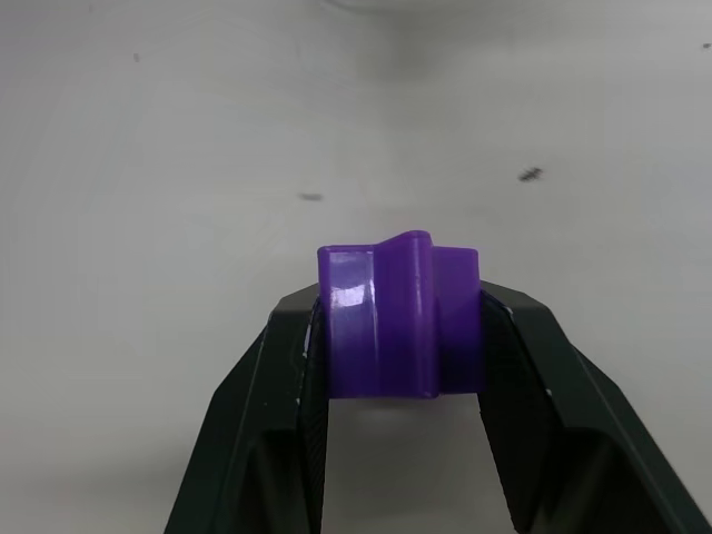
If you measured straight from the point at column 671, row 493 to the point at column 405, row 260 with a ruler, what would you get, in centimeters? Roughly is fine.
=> Close to 5 cm.
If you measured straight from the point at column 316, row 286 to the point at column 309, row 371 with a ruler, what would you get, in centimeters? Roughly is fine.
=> Close to 3 cm.
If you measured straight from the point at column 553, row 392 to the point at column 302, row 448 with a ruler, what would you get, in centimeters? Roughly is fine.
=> Close to 4 cm.
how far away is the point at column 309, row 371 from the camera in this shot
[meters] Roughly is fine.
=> It's roughly 0.07 m from the lens.
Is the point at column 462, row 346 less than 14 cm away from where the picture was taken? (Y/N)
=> Y
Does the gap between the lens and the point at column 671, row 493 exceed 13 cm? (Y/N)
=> N
